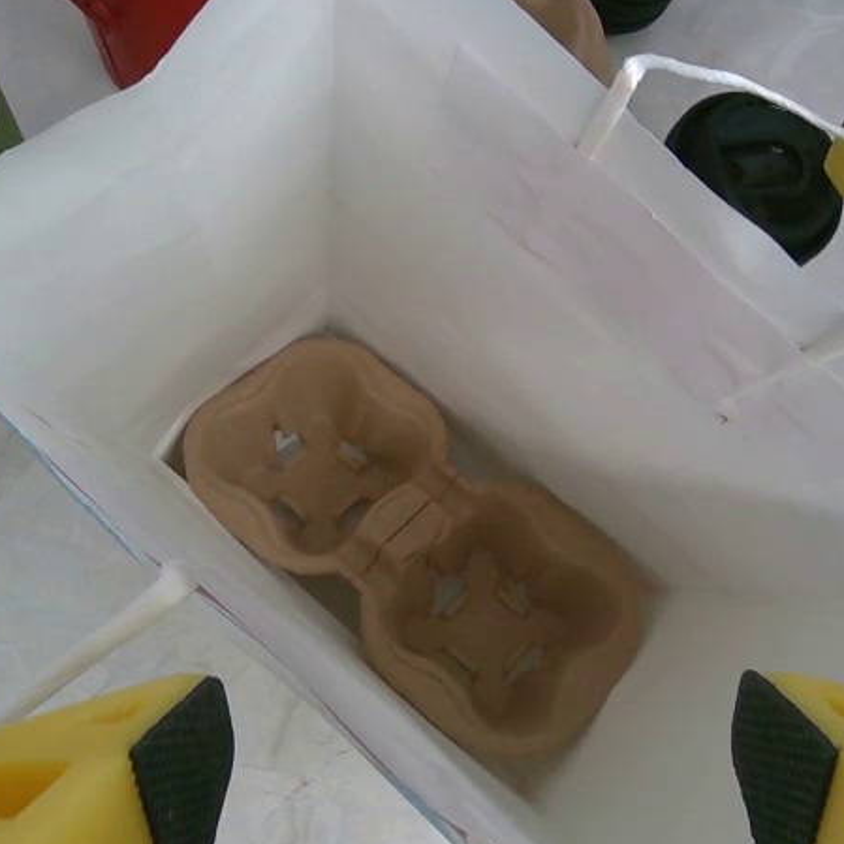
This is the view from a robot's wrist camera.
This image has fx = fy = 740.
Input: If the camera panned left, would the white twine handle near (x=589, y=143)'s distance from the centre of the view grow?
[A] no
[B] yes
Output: B
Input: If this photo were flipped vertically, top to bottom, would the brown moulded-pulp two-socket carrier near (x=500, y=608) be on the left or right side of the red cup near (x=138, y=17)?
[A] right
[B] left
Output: A
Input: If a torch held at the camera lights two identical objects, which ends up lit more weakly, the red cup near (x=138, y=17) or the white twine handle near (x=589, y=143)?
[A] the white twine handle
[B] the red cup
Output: B
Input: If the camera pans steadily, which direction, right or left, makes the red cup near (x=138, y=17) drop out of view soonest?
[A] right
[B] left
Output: A
